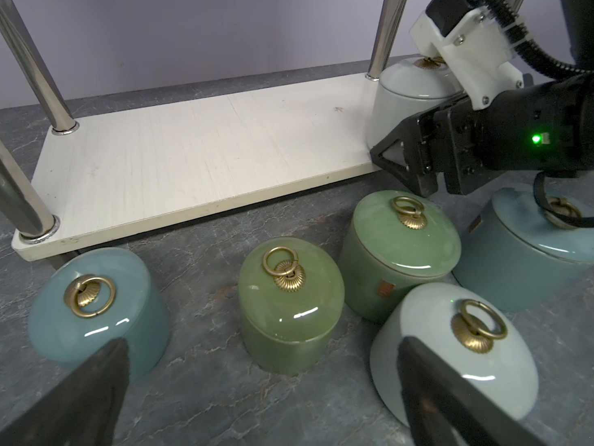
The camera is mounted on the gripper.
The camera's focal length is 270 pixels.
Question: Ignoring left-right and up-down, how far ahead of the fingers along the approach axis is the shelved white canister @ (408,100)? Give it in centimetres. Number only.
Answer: 19.2

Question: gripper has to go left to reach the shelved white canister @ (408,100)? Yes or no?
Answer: no

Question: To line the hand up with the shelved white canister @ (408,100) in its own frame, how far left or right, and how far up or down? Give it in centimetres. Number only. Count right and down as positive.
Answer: 13.5, -5.0

